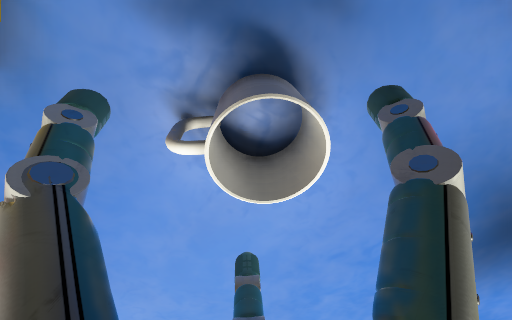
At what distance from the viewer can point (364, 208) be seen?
0.985 feet

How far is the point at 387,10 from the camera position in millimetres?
186

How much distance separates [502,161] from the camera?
27.3cm

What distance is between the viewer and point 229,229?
0.306 m

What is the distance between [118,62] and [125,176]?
4.72 inches

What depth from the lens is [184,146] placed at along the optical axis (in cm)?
17.3

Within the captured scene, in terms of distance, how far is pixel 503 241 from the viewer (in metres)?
0.354

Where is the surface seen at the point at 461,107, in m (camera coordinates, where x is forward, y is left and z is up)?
(0.234, -0.208, 0.053)

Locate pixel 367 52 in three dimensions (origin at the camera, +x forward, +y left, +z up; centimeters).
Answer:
(20.1, -9.7, 9.4)

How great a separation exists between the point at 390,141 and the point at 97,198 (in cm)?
30.0

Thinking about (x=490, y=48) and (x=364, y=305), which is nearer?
(x=490, y=48)

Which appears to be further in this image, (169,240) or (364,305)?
(364,305)

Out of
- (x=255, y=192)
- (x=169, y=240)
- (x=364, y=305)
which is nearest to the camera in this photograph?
(x=255, y=192)

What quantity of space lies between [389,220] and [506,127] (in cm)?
30.3

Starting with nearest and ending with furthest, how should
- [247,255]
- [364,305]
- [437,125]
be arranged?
1. [247,255]
2. [437,125]
3. [364,305]

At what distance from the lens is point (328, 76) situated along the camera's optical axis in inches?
8.27

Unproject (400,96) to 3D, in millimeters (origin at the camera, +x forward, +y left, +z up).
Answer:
(99, -62, 27)

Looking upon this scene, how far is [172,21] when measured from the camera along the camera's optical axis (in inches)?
7.13

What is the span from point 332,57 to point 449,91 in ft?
0.412

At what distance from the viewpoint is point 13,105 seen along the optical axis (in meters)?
0.207

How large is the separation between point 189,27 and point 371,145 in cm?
21.1

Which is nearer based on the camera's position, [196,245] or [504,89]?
[504,89]

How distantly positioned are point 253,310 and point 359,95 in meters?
0.200
